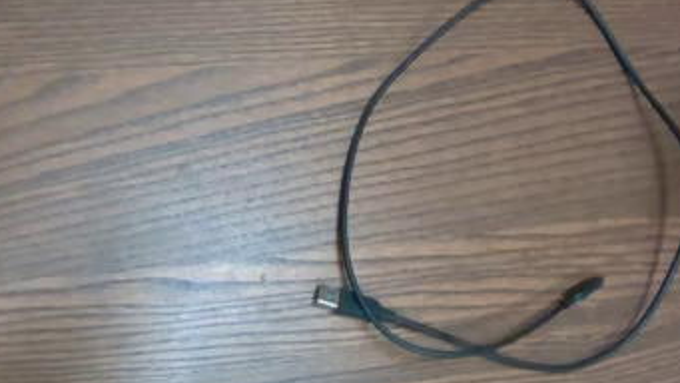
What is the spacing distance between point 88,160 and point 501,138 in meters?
0.265

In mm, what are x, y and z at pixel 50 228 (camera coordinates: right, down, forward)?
(-163, 20, 346)

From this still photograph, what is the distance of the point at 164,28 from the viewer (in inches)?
15.55

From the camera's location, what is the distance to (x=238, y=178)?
1.272 ft

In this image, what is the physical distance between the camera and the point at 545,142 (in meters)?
0.463

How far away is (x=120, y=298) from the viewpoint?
0.349 meters

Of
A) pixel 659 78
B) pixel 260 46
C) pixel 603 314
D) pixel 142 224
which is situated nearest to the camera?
pixel 142 224

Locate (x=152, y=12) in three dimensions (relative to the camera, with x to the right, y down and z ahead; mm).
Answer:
(-115, -109, 395)

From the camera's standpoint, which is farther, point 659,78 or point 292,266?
point 659,78

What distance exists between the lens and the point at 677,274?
0.472m

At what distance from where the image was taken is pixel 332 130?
0.415 m

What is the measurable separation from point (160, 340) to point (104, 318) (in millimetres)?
34

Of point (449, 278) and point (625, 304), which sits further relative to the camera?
point (625, 304)

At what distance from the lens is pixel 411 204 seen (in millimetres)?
421

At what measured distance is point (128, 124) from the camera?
37.4 cm

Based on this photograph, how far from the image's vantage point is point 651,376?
447mm

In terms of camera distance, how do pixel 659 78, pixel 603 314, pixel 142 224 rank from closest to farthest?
pixel 142 224 < pixel 603 314 < pixel 659 78

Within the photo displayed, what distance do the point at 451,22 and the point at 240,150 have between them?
0.564 ft

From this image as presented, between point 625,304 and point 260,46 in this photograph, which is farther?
point 625,304

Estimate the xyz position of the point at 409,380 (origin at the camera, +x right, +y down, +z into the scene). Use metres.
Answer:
(0.041, 0.114, 0.394)

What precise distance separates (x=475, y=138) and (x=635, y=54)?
0.144m

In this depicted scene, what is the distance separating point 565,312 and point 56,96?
1.128 feet

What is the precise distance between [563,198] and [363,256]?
146 mm
